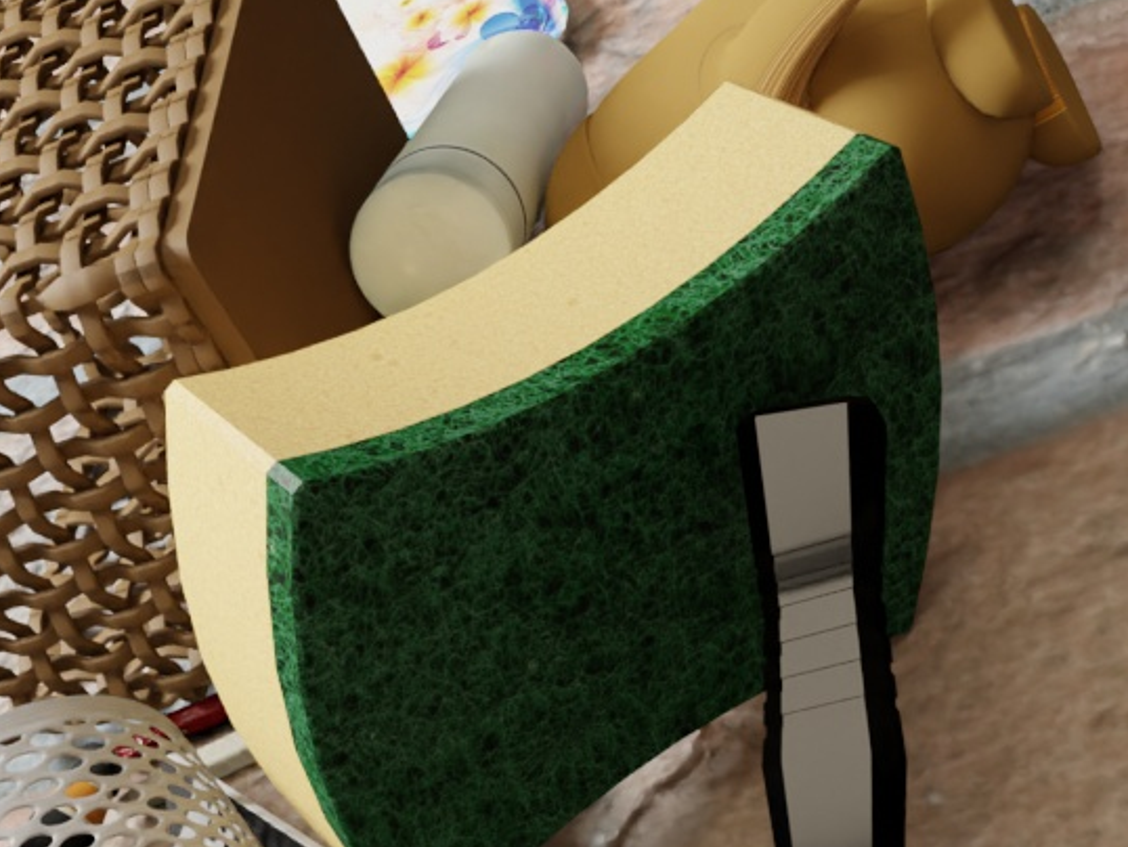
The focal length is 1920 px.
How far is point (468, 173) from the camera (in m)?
0.805
